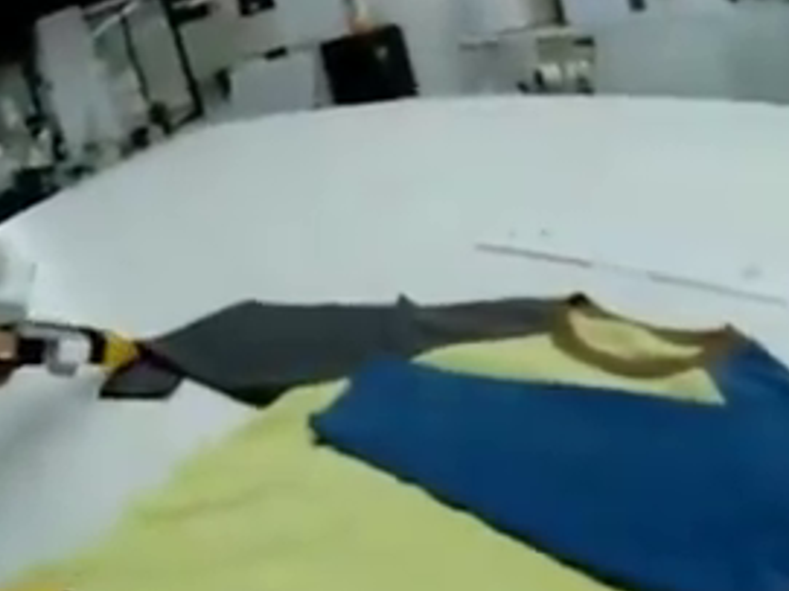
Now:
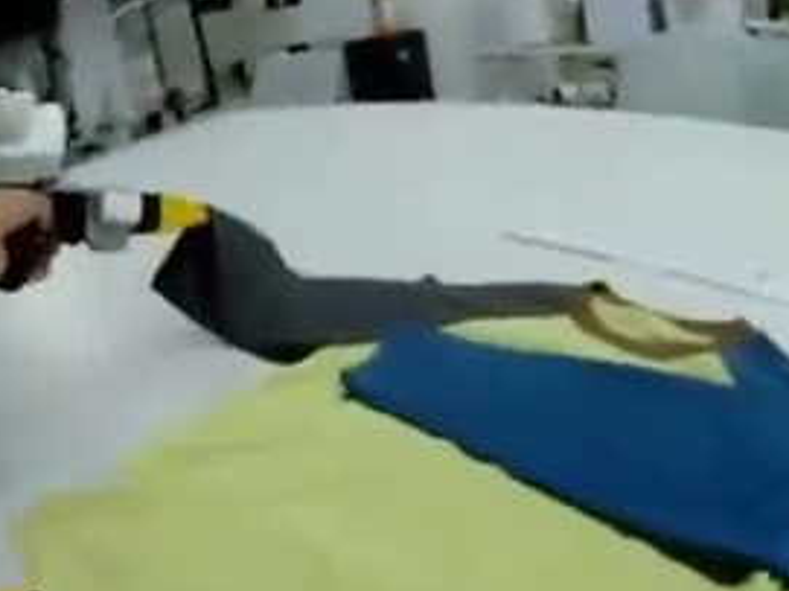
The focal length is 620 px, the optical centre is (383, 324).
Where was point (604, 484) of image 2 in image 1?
[582, 529]
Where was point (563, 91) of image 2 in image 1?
[544, 74]
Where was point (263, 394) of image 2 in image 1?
[235, 444]
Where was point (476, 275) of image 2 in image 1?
[451, 293]
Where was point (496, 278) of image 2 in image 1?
[472, 295]
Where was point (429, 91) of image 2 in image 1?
[410, 85]
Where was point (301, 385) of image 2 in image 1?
[272, 432]
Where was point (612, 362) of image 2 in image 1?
[593, 386]
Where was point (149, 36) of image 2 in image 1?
[129, 52]
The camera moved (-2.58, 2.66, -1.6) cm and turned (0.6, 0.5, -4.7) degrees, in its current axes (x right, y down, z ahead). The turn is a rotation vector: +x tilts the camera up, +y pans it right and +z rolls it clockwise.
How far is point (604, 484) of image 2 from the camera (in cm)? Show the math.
Match in image 1: (582, 529)
Lens distortion: too large to triangulate
Estimated depth ≈ 28.1 cm
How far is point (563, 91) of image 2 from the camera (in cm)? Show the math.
Match in image 1: (544, 74)
Lens distortion: too large to triangulate
Estimated depth ≈ 296.9 cm
